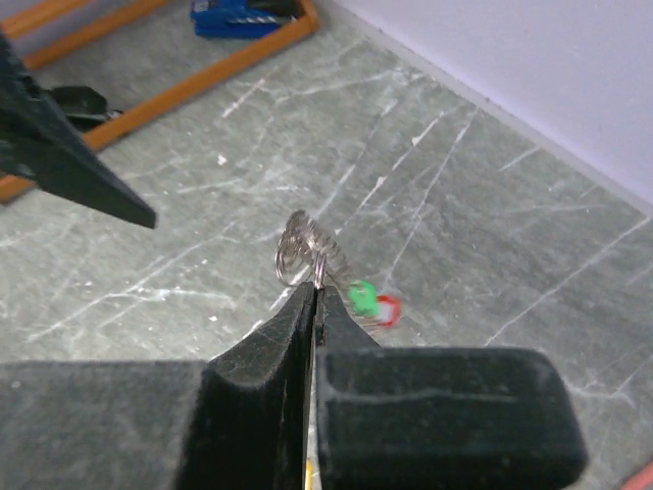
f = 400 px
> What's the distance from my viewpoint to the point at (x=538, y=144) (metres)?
Around 0.506 metres
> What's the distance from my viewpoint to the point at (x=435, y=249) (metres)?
Around 0.475 metres
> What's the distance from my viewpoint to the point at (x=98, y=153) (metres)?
Around 0.537 metres
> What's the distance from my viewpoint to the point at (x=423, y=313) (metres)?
Around 0.454 metres
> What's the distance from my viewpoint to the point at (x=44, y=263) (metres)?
Around 0.497 metres
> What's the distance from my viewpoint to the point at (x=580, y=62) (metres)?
Around 0.400 metres
